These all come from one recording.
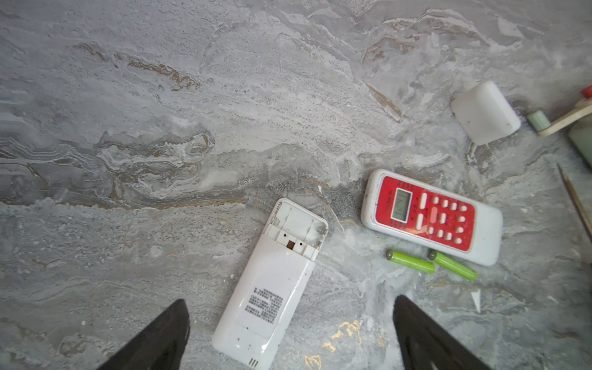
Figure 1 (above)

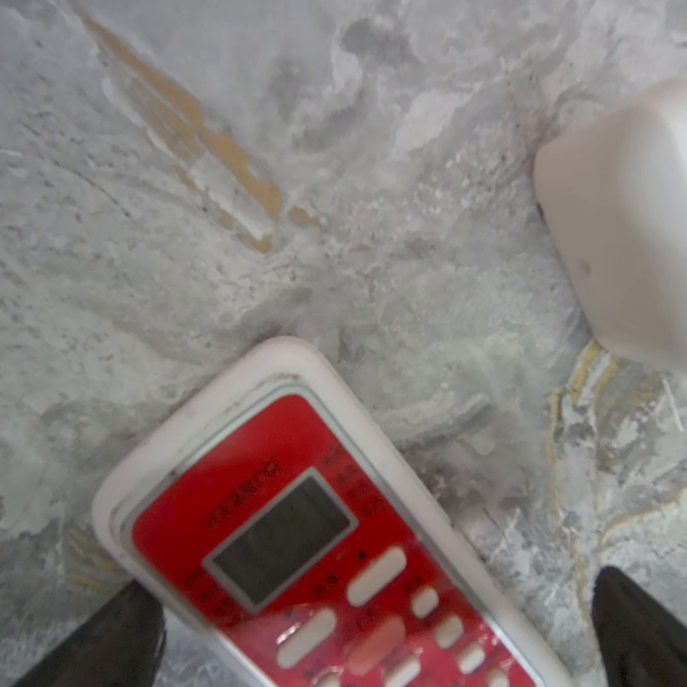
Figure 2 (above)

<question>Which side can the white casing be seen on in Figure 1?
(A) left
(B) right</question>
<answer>B</answer>
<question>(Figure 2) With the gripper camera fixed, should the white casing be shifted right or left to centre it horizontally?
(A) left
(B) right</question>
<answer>A</answer>
